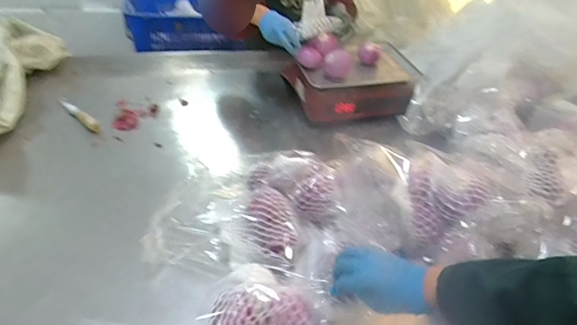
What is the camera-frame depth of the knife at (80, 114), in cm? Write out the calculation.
Edges: (61, 99), (100, 132)
Actual size across the view ≈ 13.1 cm
Size in the image = √((100 - 61)² + (132 - 99)²) = 51 px
Focal length ≈ 400 px
Distance from the camera = focal length × actual size / size in the image = 400 × 13.1 / 51 = 102.7 cm
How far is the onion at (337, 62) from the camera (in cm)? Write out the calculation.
Edges: (338, 49), (338, 79)
Actual size across the view ≈ 8.1 cm
Size in the image = 79 - 49 = 30 px
Distance from the camera = focal length × actual size / size in the image = 400 × 8.1 / 30 = 108.0 cm
